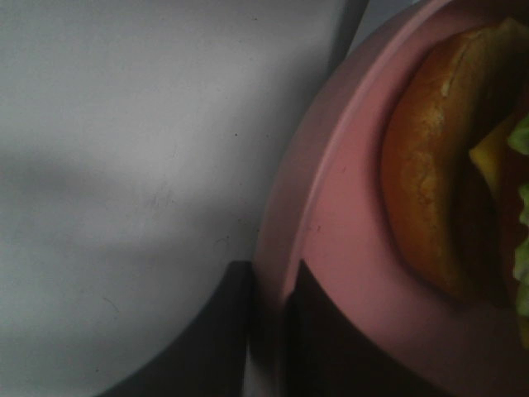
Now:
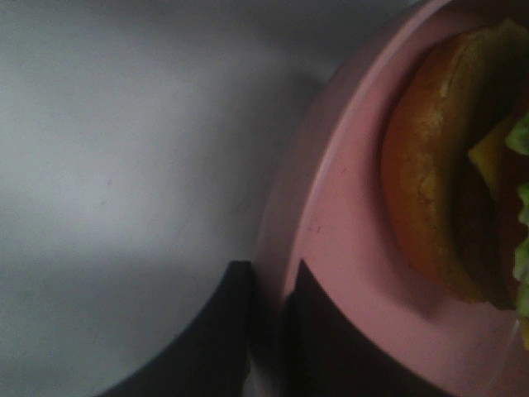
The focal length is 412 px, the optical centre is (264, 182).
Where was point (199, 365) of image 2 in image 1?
on the gripper
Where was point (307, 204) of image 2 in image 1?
moved
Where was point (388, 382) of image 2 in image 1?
on the gripper
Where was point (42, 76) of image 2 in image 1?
out of view
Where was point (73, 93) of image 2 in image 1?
out of view
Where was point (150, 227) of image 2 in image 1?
[16, 249]
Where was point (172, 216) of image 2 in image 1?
[48, 229]
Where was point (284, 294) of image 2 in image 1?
on the gripper
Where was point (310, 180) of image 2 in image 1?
moved
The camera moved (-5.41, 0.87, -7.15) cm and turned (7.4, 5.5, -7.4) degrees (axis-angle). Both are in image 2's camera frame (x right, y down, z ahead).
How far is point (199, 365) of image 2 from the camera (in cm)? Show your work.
Match in image 1: it moves with the camera, so can't triangulate
Depth by eye ≈ 6.7 cm
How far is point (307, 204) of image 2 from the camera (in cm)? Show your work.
Match in image 1: it moved, so can't triangulate
Depth by eye ≈ 9.8 cm
